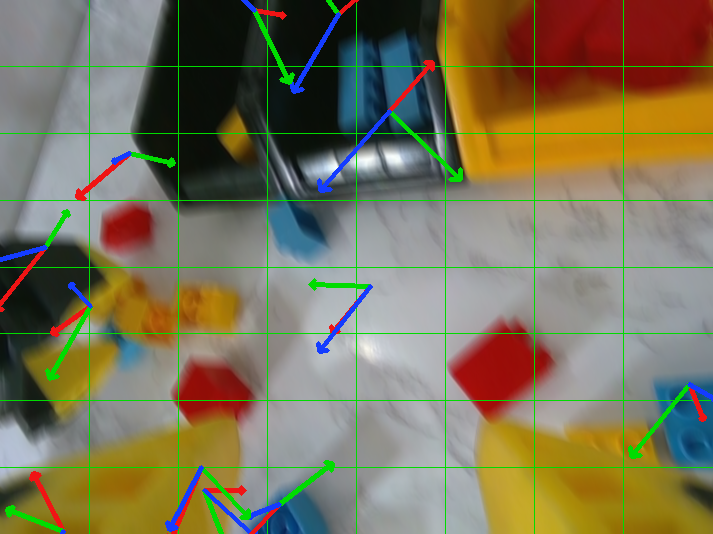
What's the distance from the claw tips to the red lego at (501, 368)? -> ~5 inches.
